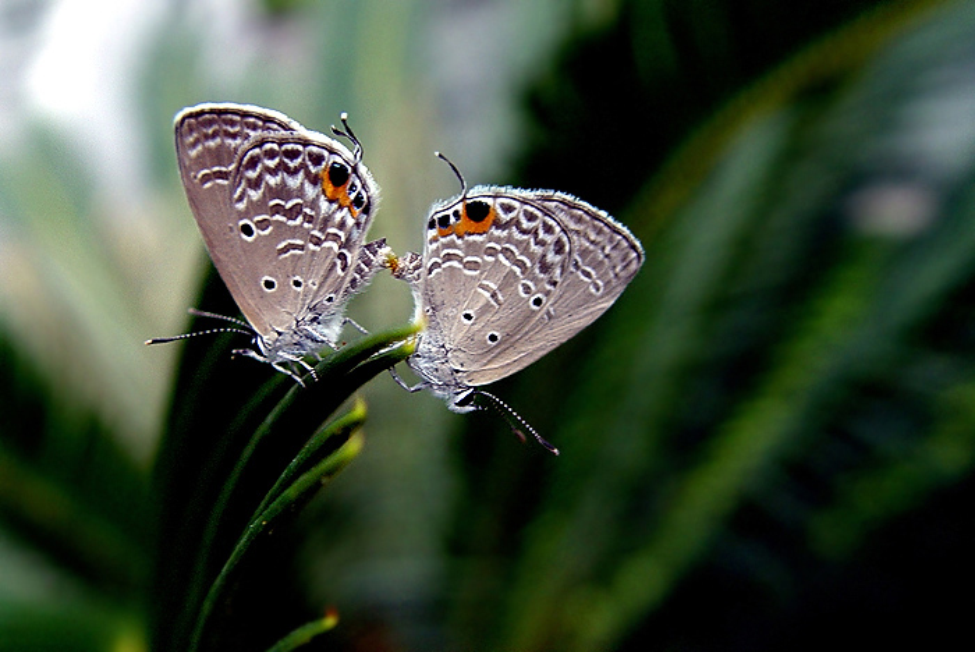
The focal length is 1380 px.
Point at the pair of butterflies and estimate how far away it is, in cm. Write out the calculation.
Location: (326, 258)
Edge pixels: (184, 187), (602, 312)
Apparent size = sqrt((602 - 184)^2 + (312 - 187)^2) = 436 px
Real size: about 2.8 cm
Depth = focal length * real size / apparent size = 1380 * 2.8 / 436 = 8.9 cm
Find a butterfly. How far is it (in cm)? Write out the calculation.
Location: (507, 284)
Edge pixels: (399, 379), (596, 209)
Apparent size = sqrt((596 - 399)^2 + (379 - 209)^2) = 260 px
Real size: about 1.7 cm
Depth = focal length * real size / apparent size = 1380 * 1.7 / 260 = 9.0 cm
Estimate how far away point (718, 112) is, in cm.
10.1
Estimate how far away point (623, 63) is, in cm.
9.8
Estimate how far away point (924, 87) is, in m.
0.111
